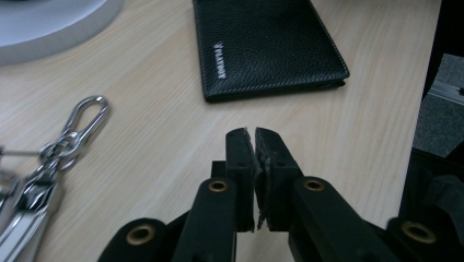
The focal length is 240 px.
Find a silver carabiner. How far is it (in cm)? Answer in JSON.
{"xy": [65, 149], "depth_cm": 13.2}
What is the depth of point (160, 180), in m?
0.129
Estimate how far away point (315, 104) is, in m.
0.161
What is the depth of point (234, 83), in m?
0.155
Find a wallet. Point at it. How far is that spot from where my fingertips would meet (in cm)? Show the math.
Where the fingertips would meet: pixel (252, 146), depth ≈ 11.4 cm
Wallet: pixel (269, 54), depth ≈ 16.8 cm
Forward = object depth - fingertip depth = 16.8 - 11.4 = 5.4 cm
Right of the fingertips ≈ 1.7 cm
Down from the fingertips ≈ -6.2 cm
Total distance = √(forward² + right² + down²) = √(5.4² + 1.7² + (-6.2)²) = 8.4 cm
